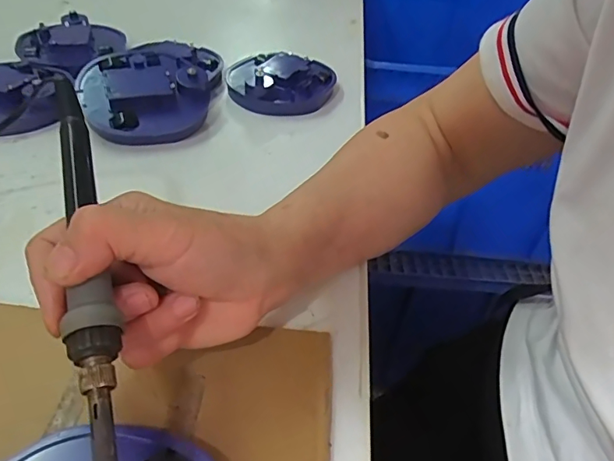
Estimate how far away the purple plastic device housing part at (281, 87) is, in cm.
50.2
